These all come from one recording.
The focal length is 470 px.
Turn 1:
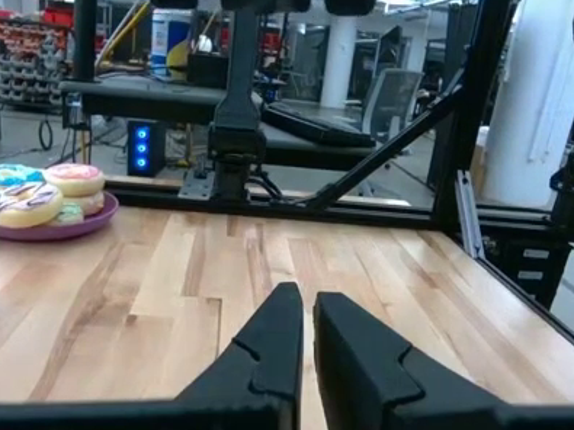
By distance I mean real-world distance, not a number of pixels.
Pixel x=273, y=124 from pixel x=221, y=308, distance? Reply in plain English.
About 75.3 cm, straight-line.
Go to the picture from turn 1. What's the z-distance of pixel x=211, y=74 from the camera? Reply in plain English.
Depth: 121.6 cm.
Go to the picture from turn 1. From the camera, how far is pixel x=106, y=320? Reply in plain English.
43.2 cm from the camera.
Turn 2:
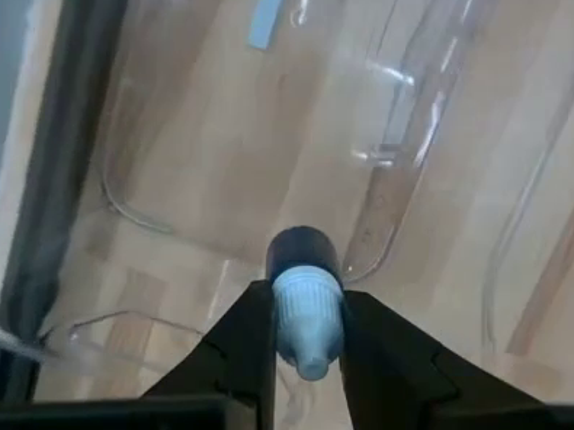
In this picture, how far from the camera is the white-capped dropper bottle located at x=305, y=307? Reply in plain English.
About 9.6 cm.
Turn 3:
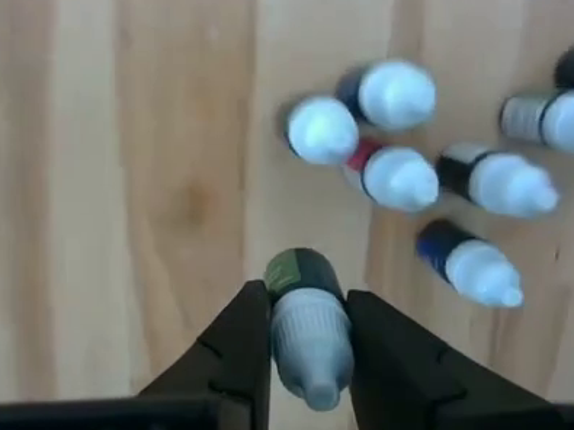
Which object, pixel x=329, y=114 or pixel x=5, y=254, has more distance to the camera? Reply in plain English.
pixel x=5, y=254
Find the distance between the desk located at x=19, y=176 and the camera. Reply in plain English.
Its depth is about 14.7 cm.
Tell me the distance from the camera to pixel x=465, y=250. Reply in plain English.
Estimated at 14.8 cm.
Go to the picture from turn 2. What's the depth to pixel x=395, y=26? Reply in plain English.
21.1 cm, roughly.
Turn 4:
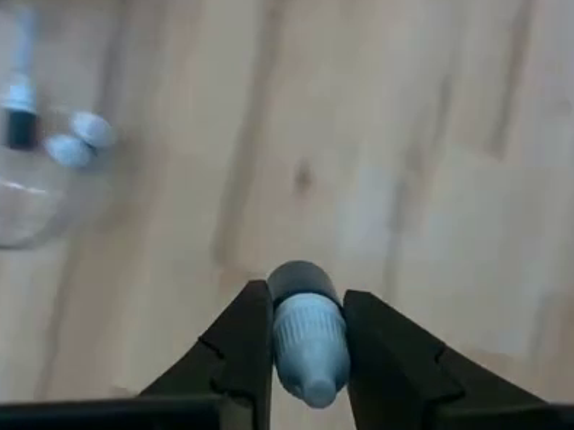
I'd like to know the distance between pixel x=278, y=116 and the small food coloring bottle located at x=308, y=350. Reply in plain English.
Close to 24.4 cm.
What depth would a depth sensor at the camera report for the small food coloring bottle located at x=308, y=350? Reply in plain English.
Approximately 9.0 cm.
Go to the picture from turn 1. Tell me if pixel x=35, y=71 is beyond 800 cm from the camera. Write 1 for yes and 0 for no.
0
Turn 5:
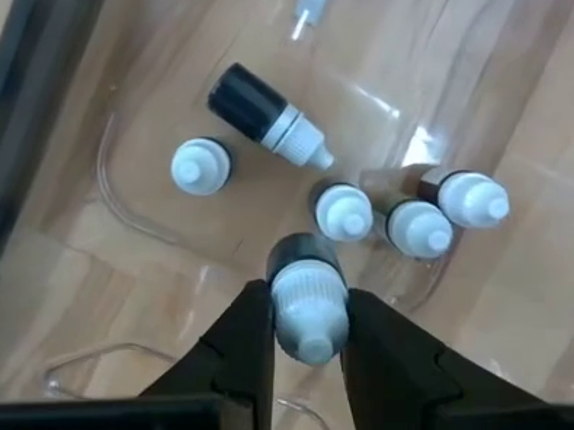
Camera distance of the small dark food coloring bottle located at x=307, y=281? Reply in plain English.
The camera is 10.1 cm from the small dark food coloring bottle located at x=307, y=281.
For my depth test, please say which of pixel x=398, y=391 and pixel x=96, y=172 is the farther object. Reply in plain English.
pixel x=96, y=172
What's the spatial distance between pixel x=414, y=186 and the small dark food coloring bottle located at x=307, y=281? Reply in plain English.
10.1 cm or so.
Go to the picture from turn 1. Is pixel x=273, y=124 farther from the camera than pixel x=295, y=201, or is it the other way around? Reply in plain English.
Pixel x=273, y=124 is farther.
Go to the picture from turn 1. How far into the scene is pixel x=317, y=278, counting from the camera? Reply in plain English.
Pixel x=317, y=278 sits about 57.8 cm away.
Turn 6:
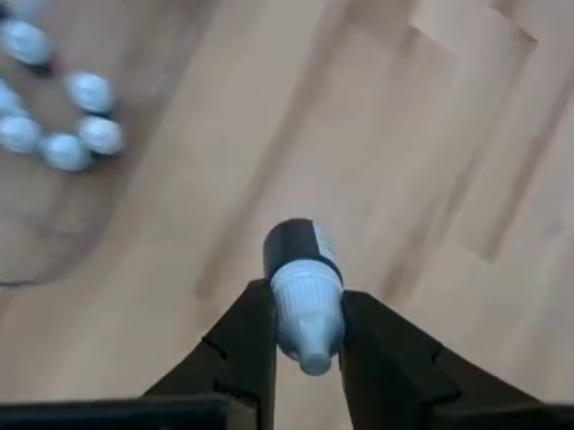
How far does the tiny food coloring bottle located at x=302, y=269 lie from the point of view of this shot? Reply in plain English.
10.4 cm from the camera.
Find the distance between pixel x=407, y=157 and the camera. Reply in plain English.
Its depth is about 31.5 cm.
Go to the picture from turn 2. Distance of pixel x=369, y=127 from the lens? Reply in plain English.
About 22.0 cm from the camera.
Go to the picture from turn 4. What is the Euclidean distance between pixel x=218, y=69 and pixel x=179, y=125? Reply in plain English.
About 4.6 cm, straight-line.
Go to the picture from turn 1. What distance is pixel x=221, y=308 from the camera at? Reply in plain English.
Estimated at 48.0 cm.
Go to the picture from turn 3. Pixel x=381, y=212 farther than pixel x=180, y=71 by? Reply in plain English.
By about 2.5 cm.
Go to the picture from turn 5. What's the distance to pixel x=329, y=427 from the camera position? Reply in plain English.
20.4 cm or so.
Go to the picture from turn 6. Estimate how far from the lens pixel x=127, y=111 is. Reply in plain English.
That's 27.3 cm.
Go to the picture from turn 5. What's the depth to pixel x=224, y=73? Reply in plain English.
I'd say 17.8 cm.
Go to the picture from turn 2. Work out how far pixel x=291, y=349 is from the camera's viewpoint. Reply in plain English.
Its depth is about 9.3 cm.
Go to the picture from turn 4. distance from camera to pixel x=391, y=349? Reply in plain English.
Estimated at 7.4 cm.
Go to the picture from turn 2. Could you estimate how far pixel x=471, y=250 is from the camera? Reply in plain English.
Maybe 23.0 cm.
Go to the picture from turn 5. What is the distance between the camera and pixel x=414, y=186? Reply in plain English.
Pixel x=414, y=186 sits about 18.7 cm away.
